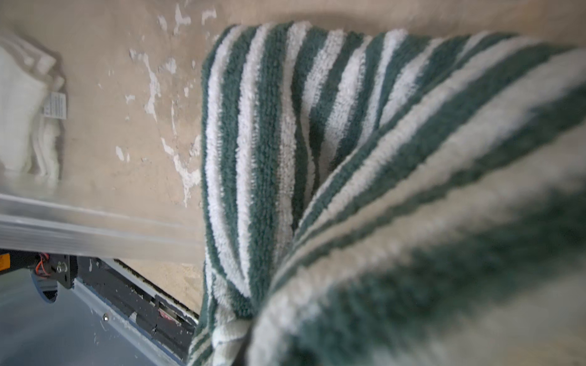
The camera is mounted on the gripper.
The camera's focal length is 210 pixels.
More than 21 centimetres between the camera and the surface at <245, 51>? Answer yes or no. No.
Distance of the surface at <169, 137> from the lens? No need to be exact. 20 centimetres.
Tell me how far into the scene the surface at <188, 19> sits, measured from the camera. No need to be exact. 18 centimetres.
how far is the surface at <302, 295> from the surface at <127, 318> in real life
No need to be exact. 33 centimetres.
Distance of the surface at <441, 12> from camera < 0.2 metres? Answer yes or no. Yes.
